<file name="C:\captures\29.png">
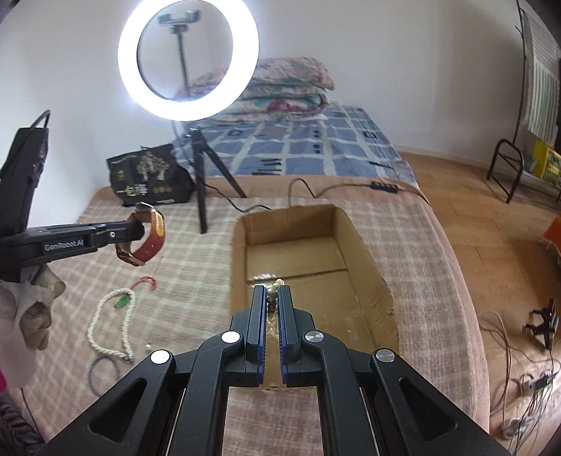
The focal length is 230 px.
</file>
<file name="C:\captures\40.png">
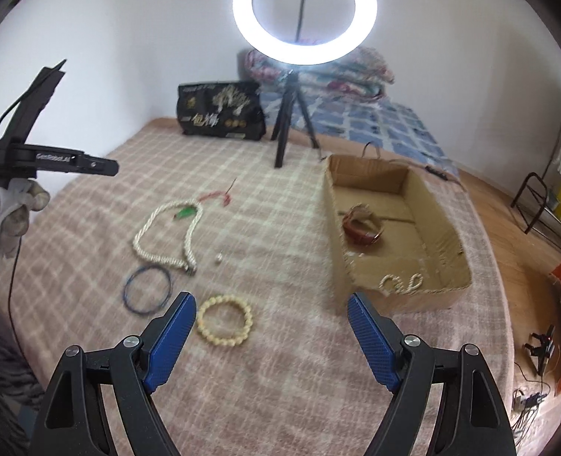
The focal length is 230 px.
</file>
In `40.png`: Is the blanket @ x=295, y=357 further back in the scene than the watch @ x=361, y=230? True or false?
false

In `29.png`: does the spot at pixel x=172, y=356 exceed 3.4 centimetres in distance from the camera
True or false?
true

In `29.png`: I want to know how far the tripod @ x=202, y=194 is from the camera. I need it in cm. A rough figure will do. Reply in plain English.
About 42 centimetres from the camera.

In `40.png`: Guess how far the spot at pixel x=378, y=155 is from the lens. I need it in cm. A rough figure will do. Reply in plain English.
Roughly 52 centimetres from the viewpoint.

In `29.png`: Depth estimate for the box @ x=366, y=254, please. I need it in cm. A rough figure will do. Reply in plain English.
28 centimetres or so.

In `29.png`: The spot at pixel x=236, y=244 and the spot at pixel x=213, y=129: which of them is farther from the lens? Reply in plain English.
My answer is the spot at pixel x=213, y=129.

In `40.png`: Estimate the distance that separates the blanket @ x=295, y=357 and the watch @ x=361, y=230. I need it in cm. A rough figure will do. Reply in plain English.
I get 20 centimetres.

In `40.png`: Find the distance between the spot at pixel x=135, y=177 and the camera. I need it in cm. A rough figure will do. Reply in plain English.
Close to 40 centimetres.

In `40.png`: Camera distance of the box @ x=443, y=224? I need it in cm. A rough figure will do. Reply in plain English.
27 centimetres or so.

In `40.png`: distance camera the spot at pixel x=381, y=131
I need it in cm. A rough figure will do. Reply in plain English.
72 centimetres.

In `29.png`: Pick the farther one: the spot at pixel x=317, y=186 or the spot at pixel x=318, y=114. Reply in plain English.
The farther one is the spot at pixel x=318, y=114.

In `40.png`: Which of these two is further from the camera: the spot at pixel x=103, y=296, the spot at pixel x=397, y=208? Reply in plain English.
The spot at pixel x=397, y=208 is farther.

